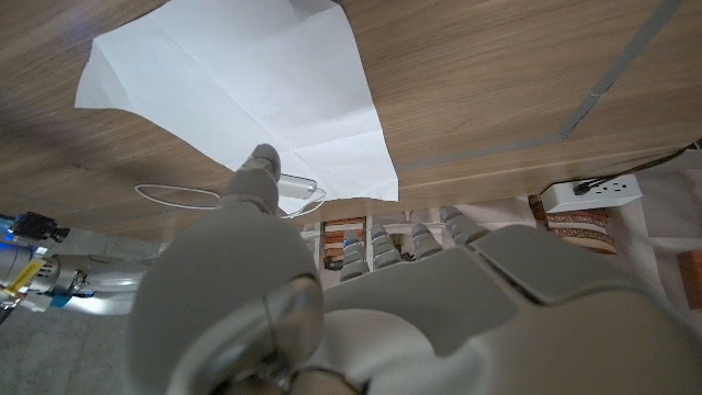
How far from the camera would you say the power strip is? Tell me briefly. 49.9 cm, roughly.
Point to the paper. (242,81)
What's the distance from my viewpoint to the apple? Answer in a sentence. I don't see any apple in this image.
